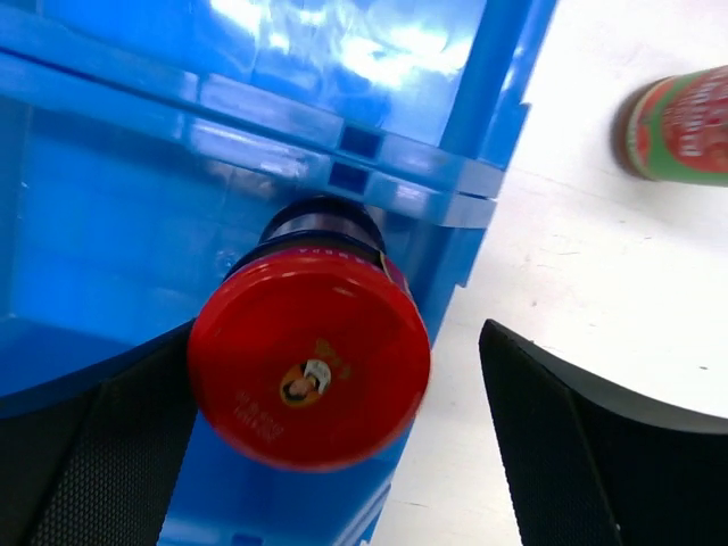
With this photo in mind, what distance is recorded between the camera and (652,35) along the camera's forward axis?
0.229 metres

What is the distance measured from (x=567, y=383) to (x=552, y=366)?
0.035ft

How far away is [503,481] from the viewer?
0.996 ft

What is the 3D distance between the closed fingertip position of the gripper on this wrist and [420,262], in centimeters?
8.6

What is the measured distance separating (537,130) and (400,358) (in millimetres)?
179

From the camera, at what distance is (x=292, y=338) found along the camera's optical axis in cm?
11.6

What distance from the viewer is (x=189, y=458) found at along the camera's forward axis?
0.626ft

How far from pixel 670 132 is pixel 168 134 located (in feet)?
0.687

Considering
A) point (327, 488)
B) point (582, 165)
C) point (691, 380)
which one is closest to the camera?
point (327, 488)

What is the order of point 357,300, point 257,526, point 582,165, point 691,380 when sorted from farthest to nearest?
point 691,380
point 582,165
point 257,526
point 357,300

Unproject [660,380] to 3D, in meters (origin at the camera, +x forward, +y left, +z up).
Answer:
(0.289, -0.194, -0.066)

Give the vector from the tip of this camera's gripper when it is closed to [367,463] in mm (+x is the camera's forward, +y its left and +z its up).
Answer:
(72, -8, -75)

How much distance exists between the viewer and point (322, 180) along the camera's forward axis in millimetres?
132

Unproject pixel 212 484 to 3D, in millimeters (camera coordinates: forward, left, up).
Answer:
(182, 63, -84)

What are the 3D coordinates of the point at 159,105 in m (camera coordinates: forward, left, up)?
(0.123, 0.057, 0.049)

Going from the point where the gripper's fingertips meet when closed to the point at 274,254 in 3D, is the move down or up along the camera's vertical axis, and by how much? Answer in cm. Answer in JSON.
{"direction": "up", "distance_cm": 2.3}

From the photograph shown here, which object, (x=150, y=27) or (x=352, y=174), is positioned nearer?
(x=352, y=174)

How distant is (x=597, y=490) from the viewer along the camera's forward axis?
7.5 centimetres

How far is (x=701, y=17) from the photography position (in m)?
0.228

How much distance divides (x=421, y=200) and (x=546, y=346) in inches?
7.22

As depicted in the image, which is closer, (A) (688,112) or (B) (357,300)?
(B) (357,300)

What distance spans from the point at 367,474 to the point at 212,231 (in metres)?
0.150

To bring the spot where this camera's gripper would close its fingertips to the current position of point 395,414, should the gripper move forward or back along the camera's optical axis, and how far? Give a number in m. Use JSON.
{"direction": "back", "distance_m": 0.026}

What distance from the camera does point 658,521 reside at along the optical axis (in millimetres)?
64

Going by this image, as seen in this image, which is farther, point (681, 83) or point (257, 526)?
point (681, 83)

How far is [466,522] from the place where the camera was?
31.2 centimetres
